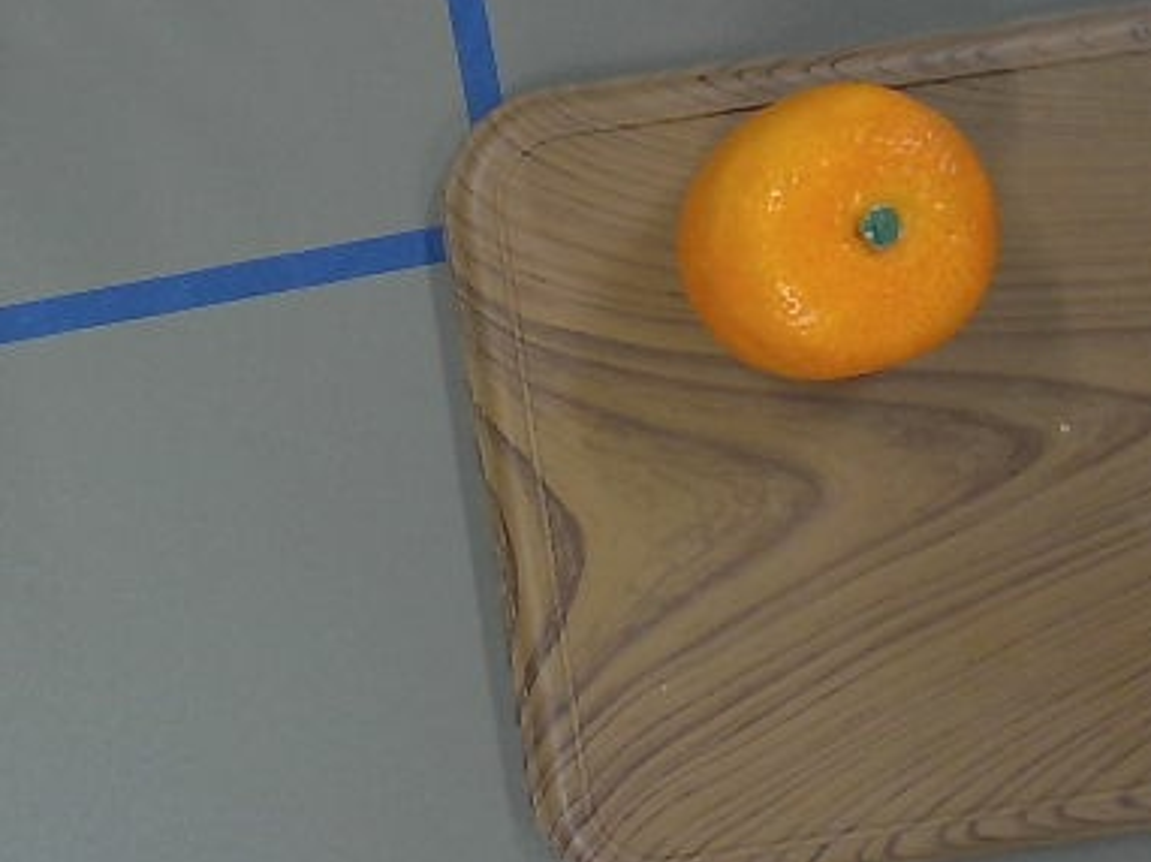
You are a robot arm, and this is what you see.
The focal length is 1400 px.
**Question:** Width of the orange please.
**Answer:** 2.9 inches

